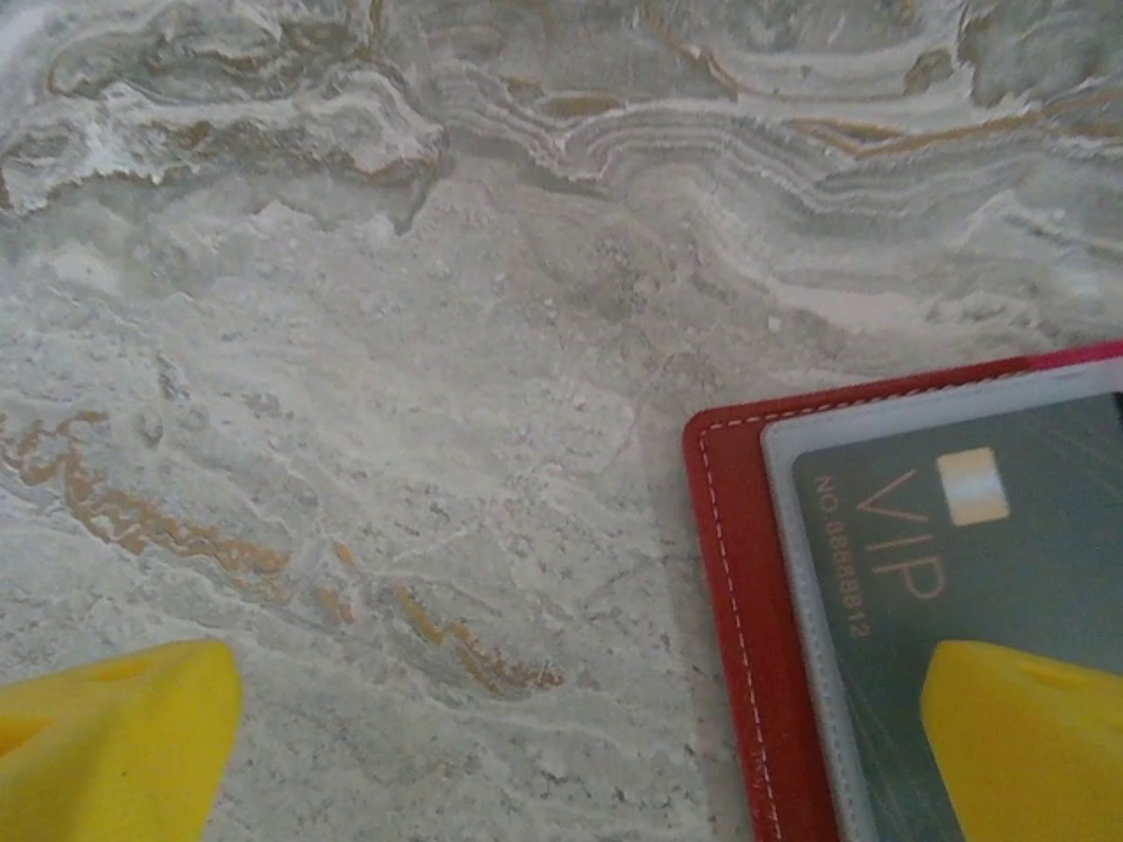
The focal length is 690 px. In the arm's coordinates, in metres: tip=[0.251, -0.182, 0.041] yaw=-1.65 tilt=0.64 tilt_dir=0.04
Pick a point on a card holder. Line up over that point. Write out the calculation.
Card holder: pixel (729, 599)
Going straight down, the gripper lands at: (593, 653)
Gap right in the picture: about 0.022 m
Gap up in the picture: about 0.010 m
Picture right, in the arm's axes = (cos(yaw), sin(yaw)) = (cos(-1.65), sin(-1.65)) = (-0.079, -0.997)
Picture up, in the arm's axes = (-sin(yaw), cos(yaw)) = (0.997, -0.079)
Move = gap right * picture right + gap up * picture up = 0.022 * (-0.079, -0.997) + 0.010 * (0.997, -0.079) = (0.008, -0.023) m
New position = tip + move = (0.251, -0.182) + (0.008, -0.023) = (0.259, -0.205) m
Distance to move = sqrt(0.008^2 + (-0.023)^2) = 0.024 m
Lined up before the move (within 0.02 m)? 0.024 >= 0.02, so no
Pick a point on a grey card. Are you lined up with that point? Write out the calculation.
Grey card: pixel (983, 546)
Going straight down, the gripper lands at: (593, 653)
Gap right in the picture: about 0.061 m
Gap up in the picture: about 0.018 m
Picture right, in the arm's axes = (cos(yaw), sin(yaw)) = (cos(-1.65), sin(-1.65)) = (-0.079, -0.997)
Picture up, in the arm's axes = (-sin(yaw), cos(yaw)) = (0.997, -0.079)
Move = gap right * picture right + gap up * picture up = 0.061 * (-0.079, -0.997) + 0.018 * (0.997, -0.079) = (0.013, -0.062) m
New position = tip + move = (0.251, -0.182) + (0.013, -0.062) = (0.264, -0.244) m
Distance to move = sqrt(0.013^2 + (-0.062)^2) = 0.063 m
Lined up (within 0.02 m)? 0.063 >= 0.02, so no
